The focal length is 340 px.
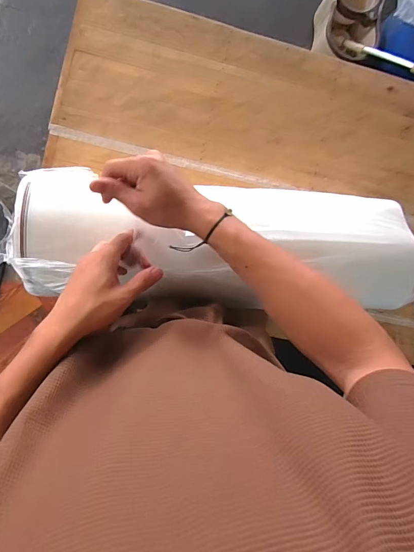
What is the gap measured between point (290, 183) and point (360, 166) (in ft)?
0.492

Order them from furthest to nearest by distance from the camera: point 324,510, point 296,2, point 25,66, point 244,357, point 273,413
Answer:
point 296,2 > point 25,66 > point 244,357 > point 273,413 > point 324,510

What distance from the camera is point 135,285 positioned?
0.390 metres

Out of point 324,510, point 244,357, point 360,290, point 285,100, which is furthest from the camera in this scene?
point 285,100

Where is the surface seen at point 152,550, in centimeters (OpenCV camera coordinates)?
(-2.9, 14.2, 18.6)

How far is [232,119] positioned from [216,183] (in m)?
0.127

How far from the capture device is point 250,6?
1.342 meters

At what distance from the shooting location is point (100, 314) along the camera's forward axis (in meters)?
0.364

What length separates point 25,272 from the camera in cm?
45.9

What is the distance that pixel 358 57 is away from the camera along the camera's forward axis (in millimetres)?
1327

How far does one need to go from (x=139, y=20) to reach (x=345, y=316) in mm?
620

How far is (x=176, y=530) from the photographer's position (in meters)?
0.195

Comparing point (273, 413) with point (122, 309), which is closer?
point (273, 413)

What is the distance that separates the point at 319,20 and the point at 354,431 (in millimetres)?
1712

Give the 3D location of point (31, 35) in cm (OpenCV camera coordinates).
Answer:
(-70.3, -96.1, 126.0)

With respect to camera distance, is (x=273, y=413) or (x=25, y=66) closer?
(x=273, y=413)

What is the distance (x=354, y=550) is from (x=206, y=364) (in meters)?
0.185

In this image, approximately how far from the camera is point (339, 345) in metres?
0.356

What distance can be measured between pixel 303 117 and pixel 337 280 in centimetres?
32.5

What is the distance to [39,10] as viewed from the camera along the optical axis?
125.6cm

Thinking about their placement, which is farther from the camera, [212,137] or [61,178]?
[212,137]

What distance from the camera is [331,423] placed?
240mm

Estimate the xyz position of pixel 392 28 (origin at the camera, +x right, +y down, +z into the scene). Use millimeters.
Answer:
(729, -981, 1321)
